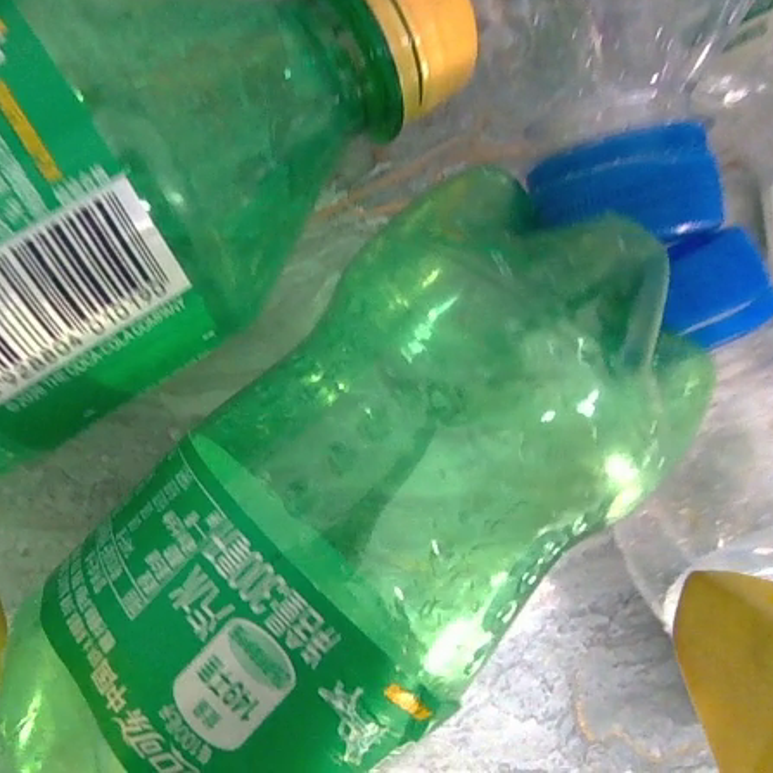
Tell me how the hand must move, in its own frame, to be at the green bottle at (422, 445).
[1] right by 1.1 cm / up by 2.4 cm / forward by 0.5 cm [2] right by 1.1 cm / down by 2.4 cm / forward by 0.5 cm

1

